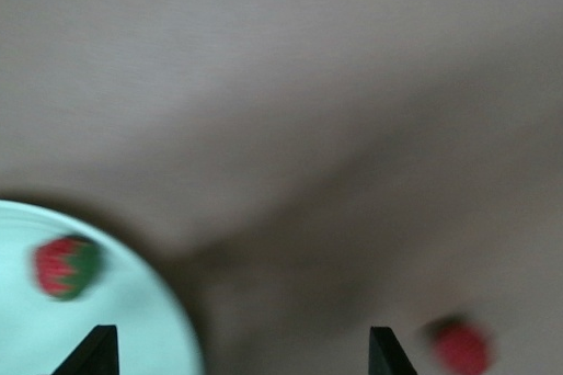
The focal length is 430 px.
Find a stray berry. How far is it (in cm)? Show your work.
Pixel: (462, 349)
Edges: (437, 358), (485, 334)
Size in pixels = √((485 − 437)² + (358 − 334)²) = 54 px
True size ≈ 3.2 cm
Depth = focal length × true size ÷ size in pixels = 430 × 3.2 ÷ 54 = 25.5 cm
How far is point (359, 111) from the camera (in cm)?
22.5
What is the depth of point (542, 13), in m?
0.22
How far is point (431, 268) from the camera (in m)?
0.24
